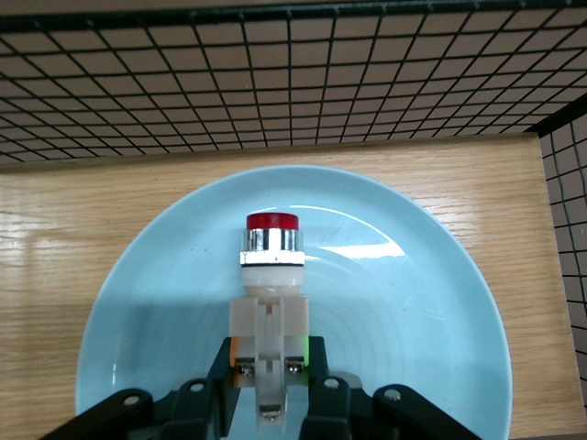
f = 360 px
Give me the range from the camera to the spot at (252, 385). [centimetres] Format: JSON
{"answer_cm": 13.8}
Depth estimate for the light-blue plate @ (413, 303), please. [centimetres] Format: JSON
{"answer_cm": 17.5}
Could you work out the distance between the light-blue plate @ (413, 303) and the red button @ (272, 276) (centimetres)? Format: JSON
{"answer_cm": 7.5}
